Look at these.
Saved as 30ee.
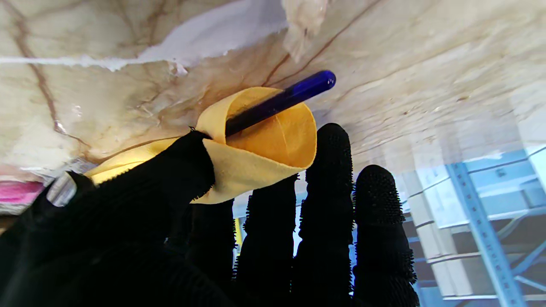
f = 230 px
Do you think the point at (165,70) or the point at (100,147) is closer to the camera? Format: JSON {"value": "point at (165,70)"}
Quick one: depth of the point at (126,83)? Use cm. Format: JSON {"value_cm": 7.0}
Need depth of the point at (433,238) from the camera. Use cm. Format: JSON {"value_cm": 32.1}
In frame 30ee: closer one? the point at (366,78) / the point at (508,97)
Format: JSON {"value": "point at (366,78)"}
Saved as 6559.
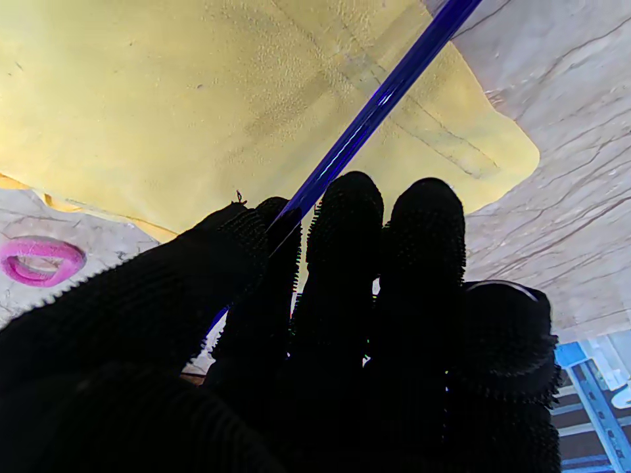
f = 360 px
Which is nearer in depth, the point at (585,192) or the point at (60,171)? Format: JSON {"value": "point at (60,171)"}
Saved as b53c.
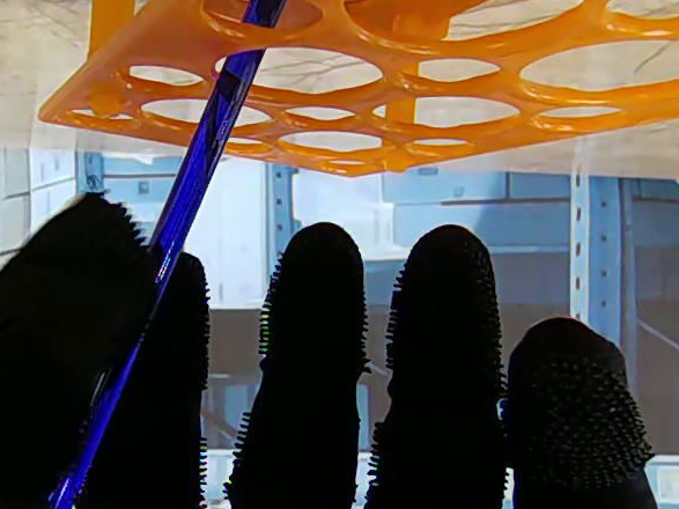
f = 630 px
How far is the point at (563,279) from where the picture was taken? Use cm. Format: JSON {"value_cm": 47.6}
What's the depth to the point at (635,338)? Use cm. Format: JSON {"value_cm": 47.2}
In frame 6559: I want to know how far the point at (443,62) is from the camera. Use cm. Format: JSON {"value_cm": 10.4}
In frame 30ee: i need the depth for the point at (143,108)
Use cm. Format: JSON {"value_cm": 8.5}
